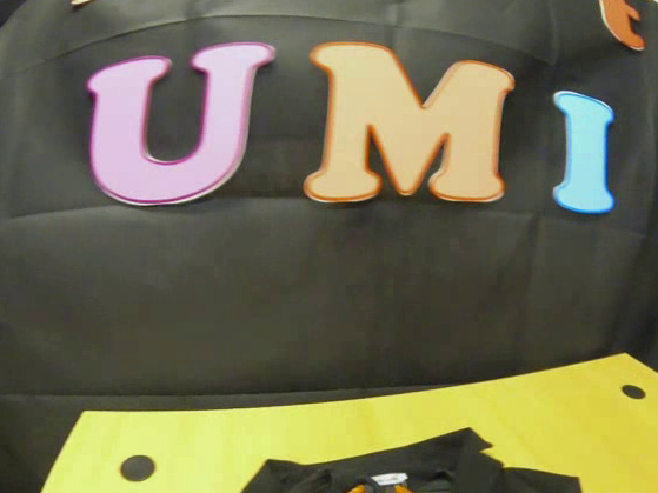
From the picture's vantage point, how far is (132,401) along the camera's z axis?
1.708 feet

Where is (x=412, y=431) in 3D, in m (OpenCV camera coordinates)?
(0.115, 0.298, 0.461)

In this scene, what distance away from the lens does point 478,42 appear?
1.771ft

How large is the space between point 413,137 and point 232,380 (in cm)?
52.1

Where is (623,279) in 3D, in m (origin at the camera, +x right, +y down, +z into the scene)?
(0.689, 0.053, 0.681)

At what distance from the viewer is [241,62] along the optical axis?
50.2cm

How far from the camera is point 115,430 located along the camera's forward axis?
1.359ft

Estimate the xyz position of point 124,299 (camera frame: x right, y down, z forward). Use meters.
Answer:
(-0.321, 0.076, 0.514)

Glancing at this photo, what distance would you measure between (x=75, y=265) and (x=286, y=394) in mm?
432

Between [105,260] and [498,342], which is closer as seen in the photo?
[105,260]

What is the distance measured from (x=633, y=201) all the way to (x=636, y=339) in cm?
43.8

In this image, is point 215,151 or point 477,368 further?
point 477,368

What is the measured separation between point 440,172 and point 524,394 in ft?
1.523

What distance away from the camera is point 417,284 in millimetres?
585

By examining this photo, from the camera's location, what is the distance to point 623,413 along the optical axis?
0.441 metres

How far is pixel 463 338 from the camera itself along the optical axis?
0.616 meters

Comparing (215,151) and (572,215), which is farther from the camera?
(572,215)

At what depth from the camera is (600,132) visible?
610 millimetres

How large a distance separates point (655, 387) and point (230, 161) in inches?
37.38

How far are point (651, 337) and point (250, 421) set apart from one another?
1.078 meters

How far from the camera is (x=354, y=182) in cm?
54.3
